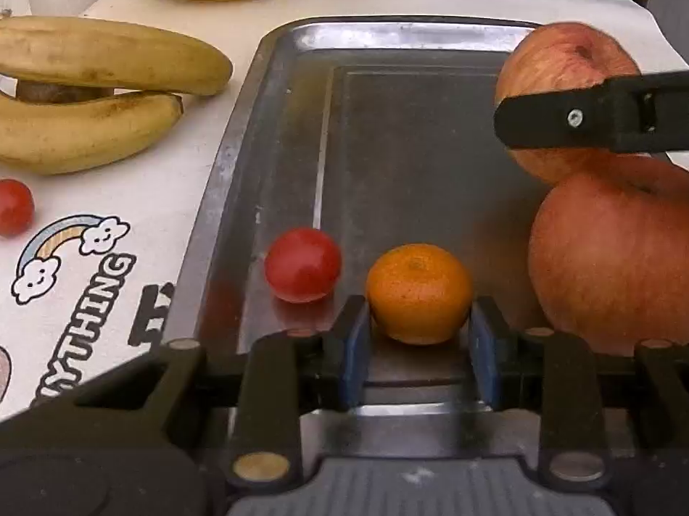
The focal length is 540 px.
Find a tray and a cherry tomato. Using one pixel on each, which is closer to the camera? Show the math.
Tray: at (285, 113), depth ≈ 26.9 cm
Cherry tomato: at (303, 265), depth ≈ 16.8 cm
Comparison: 16.8 < 26.9
Closer: cherry tomato
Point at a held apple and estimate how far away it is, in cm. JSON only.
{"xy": [560, 69], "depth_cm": 18.2}
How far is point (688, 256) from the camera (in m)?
0.137
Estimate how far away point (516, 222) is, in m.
0.217
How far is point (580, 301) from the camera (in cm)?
14.7
